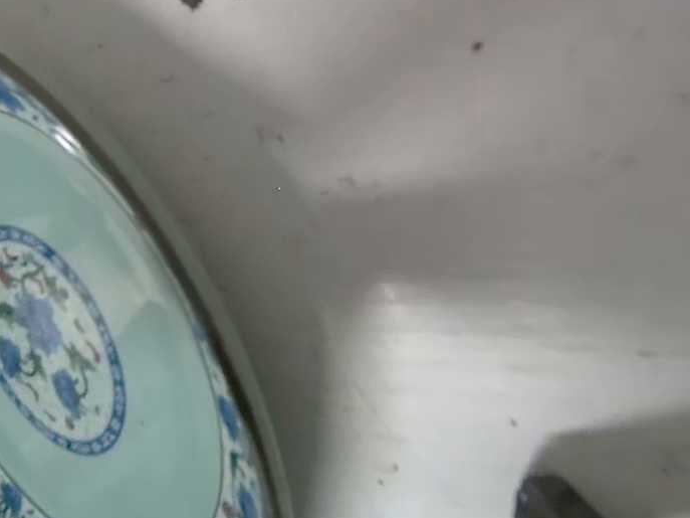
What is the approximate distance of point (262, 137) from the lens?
10.2 centimetres

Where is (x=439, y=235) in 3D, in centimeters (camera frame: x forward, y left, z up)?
(9.6, -1.2, 0.4)

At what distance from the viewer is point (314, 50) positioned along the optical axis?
92mm

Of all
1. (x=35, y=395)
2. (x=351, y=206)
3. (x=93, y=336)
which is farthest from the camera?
(x=35, y=395)

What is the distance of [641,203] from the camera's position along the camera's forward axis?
0.082 meters

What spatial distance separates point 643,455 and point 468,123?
0.147 ft

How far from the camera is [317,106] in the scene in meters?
0.096

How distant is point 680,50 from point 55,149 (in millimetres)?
101

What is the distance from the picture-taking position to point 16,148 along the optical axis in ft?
0.419

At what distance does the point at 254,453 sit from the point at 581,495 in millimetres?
46

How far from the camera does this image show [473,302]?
98 mm

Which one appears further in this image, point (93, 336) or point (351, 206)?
point (93, 336)

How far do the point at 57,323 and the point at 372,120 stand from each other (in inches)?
3.61

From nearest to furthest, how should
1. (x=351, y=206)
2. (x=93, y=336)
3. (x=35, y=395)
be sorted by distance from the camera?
(x=351, y=206) → (x=93, y=336) → (x=35, y=395)

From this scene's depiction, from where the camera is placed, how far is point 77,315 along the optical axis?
0.141m

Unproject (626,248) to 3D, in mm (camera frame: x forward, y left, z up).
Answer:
(86, -32, 2)

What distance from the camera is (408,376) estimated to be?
0.109 m

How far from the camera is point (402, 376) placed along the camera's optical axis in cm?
11.0

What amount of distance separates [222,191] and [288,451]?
47 millimetres

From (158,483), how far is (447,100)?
0.104 meters

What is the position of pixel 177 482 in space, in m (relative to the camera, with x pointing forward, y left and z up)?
(0.145, 0.035, -0.042)

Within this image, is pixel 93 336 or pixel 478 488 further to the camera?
pixel 93 336
